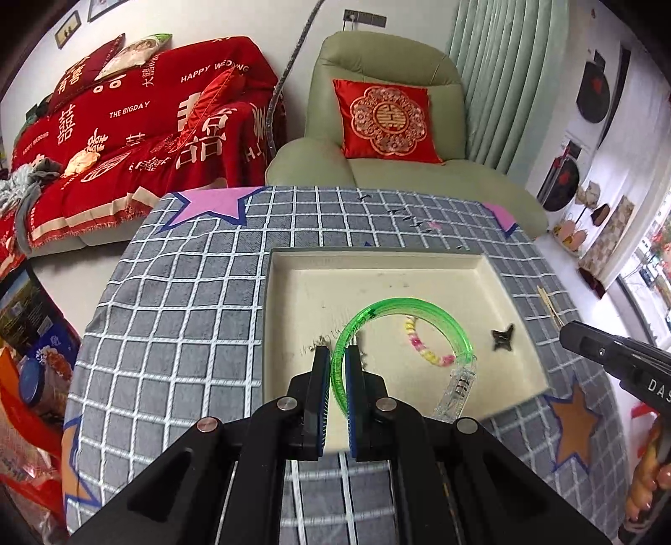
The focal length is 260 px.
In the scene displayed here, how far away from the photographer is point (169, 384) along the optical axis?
0.198 m

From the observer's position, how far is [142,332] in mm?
226

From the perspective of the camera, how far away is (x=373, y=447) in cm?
6.1

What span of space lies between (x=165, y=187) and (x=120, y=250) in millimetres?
553

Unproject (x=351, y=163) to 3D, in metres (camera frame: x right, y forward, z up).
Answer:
(0.045, 0.836, 0.435)

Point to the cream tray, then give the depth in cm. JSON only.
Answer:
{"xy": [294, 268], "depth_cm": 30.4}

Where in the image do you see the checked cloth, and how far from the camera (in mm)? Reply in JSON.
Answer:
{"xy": [176, 319], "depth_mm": 245}

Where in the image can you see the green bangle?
(403, 310)

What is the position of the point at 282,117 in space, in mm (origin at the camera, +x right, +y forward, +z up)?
(-303, 1173, 927)

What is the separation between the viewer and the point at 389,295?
296mm

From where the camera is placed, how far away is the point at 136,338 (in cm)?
21.9

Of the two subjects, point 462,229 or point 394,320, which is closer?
point 394,320

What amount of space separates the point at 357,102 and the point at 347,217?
732 mm

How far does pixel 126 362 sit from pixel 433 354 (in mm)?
325

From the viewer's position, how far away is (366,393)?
0.271 ft

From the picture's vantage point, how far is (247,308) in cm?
26.7

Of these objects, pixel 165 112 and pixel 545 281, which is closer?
pixel 545 281

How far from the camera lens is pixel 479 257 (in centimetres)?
32.8

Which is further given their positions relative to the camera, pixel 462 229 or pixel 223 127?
pixel 223 127

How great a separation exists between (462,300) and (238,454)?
1.018 feet
